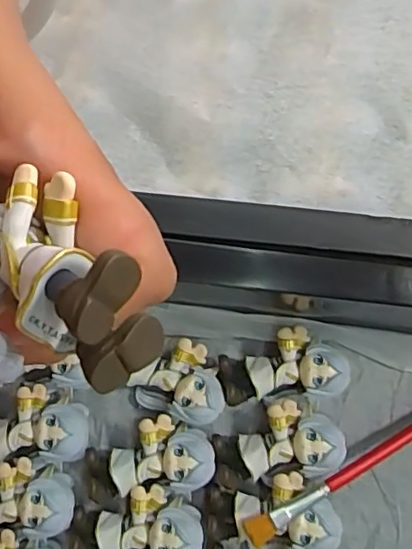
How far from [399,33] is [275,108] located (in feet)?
0.254

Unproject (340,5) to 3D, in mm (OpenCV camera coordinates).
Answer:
(70, -143, 312)

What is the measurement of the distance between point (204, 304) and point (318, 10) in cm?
16.9

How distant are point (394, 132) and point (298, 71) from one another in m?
0.059

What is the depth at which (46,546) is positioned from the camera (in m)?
0.281

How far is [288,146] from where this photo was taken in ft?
0.984

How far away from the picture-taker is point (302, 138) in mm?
301

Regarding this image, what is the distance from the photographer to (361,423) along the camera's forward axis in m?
0.315

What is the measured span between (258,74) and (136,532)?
0.237 metres

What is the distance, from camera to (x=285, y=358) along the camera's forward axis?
293 millimetres

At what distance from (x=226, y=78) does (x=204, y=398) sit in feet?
0.541

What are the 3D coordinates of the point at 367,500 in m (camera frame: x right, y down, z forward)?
(0.080, 0.115, 0.309)

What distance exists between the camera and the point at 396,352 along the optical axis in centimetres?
31.2

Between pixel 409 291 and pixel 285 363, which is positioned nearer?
pixel 409 291

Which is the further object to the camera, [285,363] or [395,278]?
[285,363]

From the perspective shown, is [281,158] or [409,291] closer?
[409,291]

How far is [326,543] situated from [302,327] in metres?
0.100

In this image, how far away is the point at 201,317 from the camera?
0.298m

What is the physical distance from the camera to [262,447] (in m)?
0.290

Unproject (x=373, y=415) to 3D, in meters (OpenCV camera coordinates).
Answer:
(0.086, 0.074, 0.317)

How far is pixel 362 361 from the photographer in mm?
320
